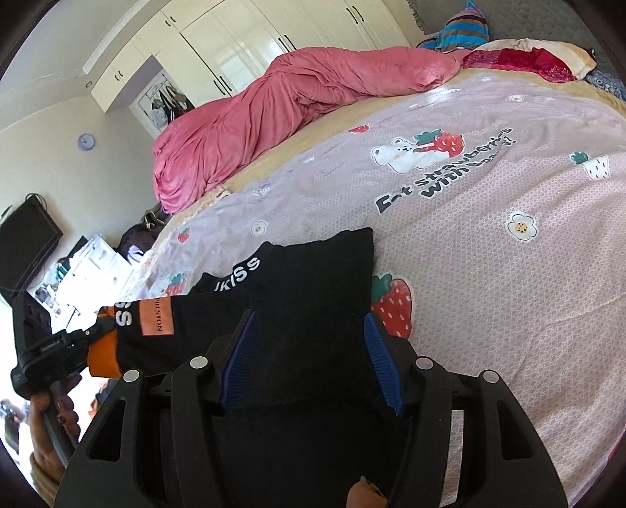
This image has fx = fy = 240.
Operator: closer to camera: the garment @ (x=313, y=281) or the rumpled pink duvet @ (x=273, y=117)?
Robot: garment
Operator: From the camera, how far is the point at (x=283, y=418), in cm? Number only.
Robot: 15.3
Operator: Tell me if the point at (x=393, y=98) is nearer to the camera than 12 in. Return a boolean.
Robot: false
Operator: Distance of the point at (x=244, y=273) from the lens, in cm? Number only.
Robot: 32.5
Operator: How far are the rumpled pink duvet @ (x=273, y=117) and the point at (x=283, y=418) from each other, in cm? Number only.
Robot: 112.1
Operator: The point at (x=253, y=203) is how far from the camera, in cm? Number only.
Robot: 52.7
